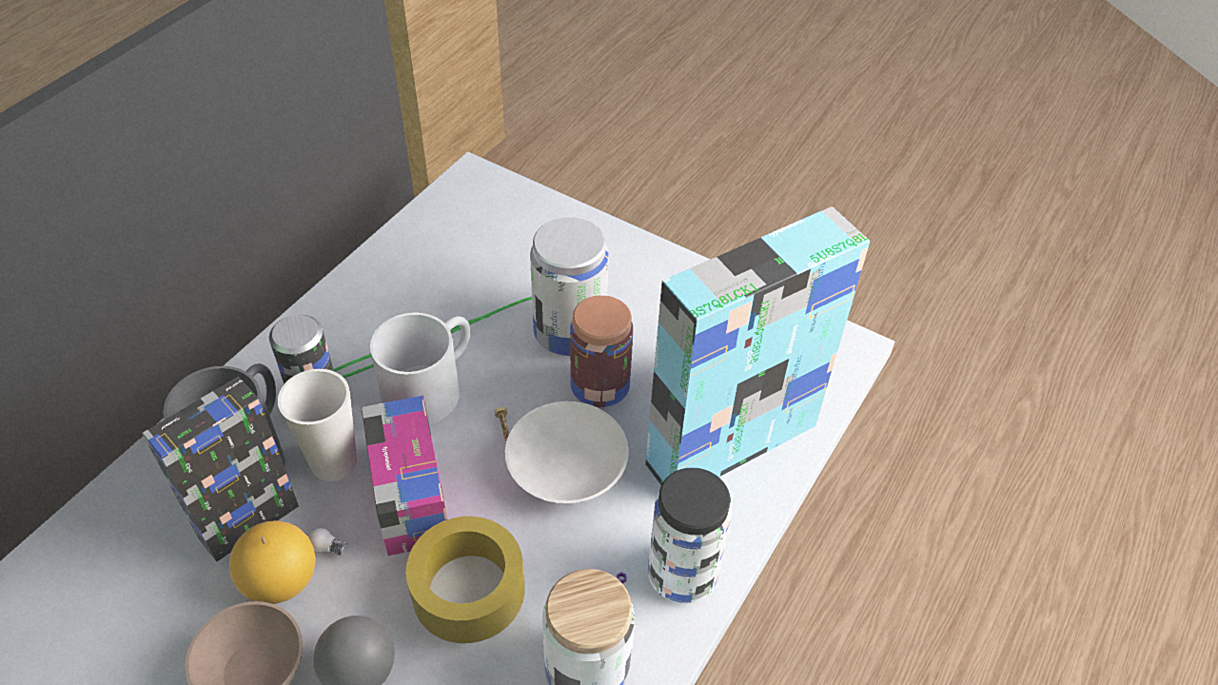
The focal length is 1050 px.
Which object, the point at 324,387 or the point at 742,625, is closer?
the point at 324,387

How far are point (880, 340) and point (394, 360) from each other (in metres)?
0.569

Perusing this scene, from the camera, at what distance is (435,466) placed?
3.360 ft

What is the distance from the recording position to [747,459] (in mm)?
1125

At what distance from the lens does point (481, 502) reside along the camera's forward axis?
109.1 centimetres

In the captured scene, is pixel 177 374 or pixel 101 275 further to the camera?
pixel 177 374

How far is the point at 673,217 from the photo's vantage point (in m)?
2.490

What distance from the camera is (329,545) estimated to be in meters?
1.035

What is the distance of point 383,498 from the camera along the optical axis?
1000 millimetres

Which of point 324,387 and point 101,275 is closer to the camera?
point 324,387

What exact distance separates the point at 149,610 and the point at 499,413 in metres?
0.394

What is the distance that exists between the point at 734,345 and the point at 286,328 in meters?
0.454

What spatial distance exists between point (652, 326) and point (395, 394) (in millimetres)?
321

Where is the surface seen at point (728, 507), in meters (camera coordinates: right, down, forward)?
(0.106, 0.146, 0.929)

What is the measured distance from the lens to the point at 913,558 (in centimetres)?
191.0

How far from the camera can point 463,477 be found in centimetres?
111.1

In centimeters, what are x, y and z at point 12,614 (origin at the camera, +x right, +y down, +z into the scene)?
(-56.6, 25.8, 99.8)
